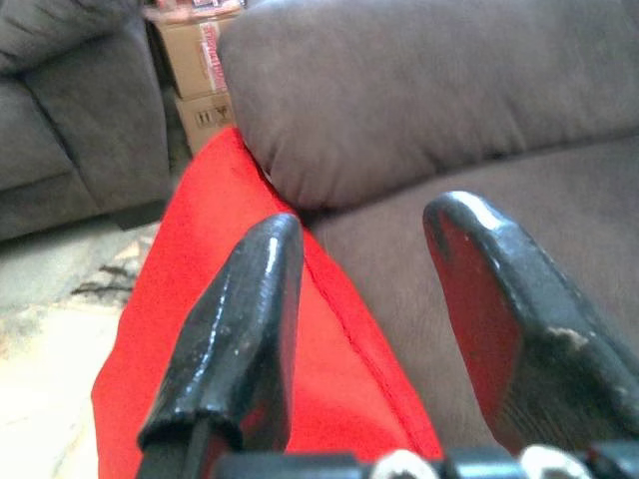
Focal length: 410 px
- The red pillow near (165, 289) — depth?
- roughly 35.8 cm
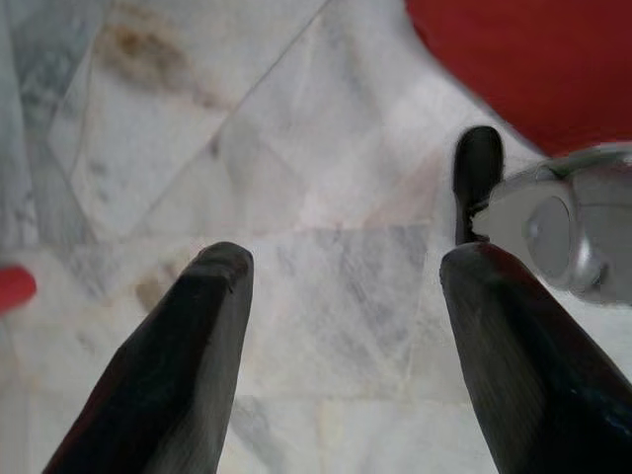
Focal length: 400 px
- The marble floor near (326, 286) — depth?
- roughly 66.0 cm
